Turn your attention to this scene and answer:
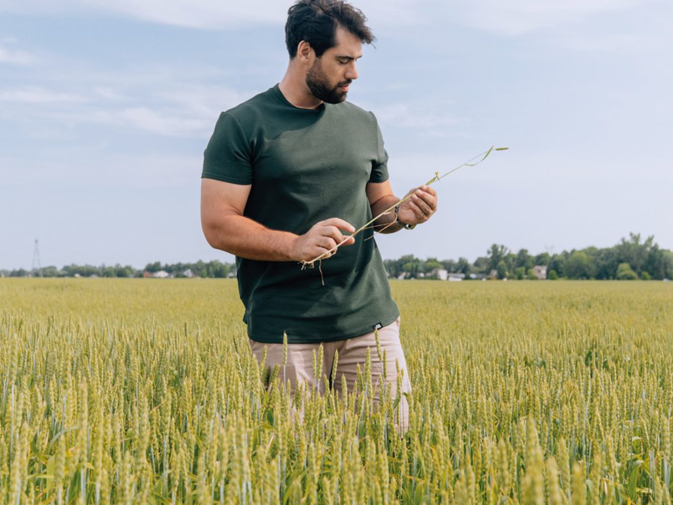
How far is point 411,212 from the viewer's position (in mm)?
2847

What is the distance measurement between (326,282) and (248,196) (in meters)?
0.52

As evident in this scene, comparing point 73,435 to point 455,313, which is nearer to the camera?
point 73,435

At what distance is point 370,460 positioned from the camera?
4.75 feet

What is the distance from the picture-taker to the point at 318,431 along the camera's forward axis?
1.77m

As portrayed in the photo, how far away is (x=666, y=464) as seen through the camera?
1771mm

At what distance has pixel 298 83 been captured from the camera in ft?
9.46

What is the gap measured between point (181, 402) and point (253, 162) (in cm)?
107

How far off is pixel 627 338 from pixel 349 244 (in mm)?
4782

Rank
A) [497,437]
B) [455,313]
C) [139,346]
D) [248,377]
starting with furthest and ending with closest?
1. [455,313]
2. [139,346]
3. [497,437]
4. [248,377]

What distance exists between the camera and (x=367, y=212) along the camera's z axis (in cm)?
310

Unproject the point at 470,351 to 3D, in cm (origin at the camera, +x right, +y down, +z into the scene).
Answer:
(118, 87, 569)

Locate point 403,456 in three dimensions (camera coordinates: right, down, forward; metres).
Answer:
(0.18, 0.53, 1.68)

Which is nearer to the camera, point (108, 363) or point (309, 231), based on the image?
point (309, 231)

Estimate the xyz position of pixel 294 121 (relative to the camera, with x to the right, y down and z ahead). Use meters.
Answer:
(-0.18, -0.57, 2.85)

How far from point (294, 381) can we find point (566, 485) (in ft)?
4.77

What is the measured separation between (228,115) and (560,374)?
2190 mm

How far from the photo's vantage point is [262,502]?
1.46 m

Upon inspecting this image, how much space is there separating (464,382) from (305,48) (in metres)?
1.64

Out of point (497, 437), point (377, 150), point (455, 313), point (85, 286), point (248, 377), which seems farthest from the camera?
point (85, 286)

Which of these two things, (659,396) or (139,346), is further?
(139,346)

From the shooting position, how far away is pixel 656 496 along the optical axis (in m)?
1.76

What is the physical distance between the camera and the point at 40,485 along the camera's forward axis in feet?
6.72
